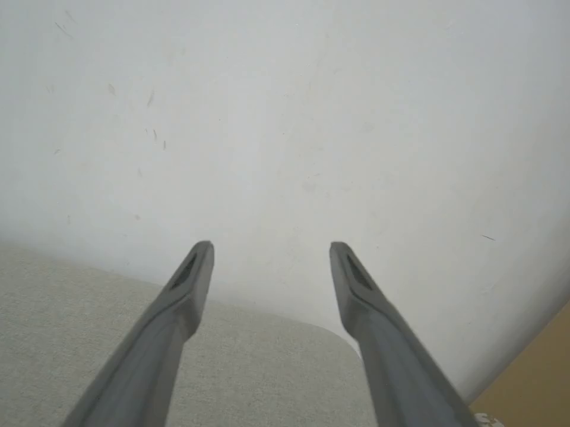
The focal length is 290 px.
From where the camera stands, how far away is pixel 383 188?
53.3 cm

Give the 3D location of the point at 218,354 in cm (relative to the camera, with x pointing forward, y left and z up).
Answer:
(36.1, 8.3, -17.6)

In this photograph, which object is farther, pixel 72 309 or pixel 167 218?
pixel 167 218

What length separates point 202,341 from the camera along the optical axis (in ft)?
1.210

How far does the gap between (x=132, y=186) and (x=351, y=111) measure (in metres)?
0.398

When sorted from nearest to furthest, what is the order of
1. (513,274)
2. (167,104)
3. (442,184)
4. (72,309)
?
1. (72,309)
2. (167,104)
3. (442,184)
4. (513,274)

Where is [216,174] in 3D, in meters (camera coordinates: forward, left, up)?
(0.507, 0.120, 0.069)

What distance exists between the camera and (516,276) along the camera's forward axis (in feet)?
2.055

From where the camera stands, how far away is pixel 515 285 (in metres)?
0.637

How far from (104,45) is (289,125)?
303 millimetres

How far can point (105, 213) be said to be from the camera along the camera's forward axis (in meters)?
0.531

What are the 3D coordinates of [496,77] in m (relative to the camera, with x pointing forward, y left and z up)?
(0.471, -0.339, 0.219)

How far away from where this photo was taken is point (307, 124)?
0.480m

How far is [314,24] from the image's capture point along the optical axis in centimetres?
42.7

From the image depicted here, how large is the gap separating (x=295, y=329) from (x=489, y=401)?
0.587 metres

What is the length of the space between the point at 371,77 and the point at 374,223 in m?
0.254

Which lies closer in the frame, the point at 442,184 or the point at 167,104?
the point at 167,104

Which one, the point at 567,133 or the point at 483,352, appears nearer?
the point at 567,133

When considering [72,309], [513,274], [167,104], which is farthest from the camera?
[513,274]

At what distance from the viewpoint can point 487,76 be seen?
47.0cm

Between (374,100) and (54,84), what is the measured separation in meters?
0.506

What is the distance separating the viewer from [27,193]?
0.508m

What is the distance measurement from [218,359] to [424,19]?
558mm
